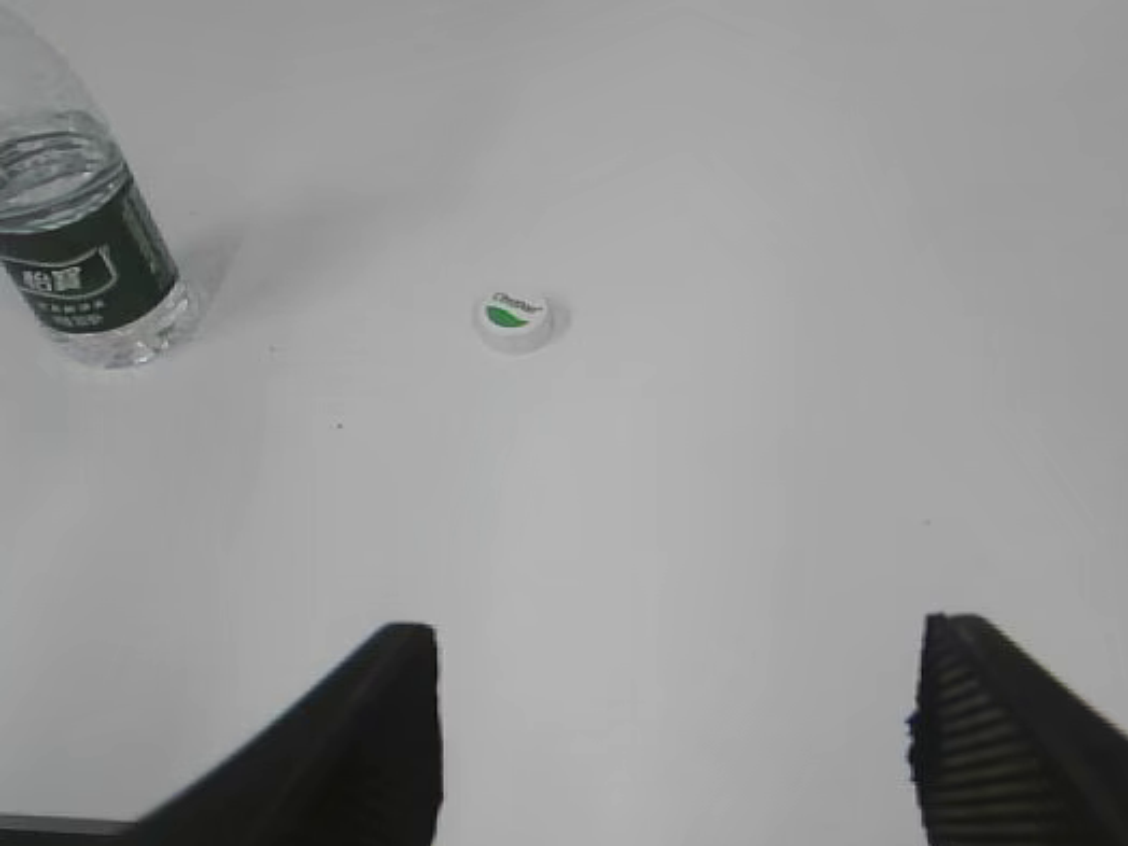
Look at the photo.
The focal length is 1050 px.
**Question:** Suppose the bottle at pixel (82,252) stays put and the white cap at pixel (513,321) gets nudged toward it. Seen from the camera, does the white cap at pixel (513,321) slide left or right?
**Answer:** Left.

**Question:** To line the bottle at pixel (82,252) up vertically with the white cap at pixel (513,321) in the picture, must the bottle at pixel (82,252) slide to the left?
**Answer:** No.

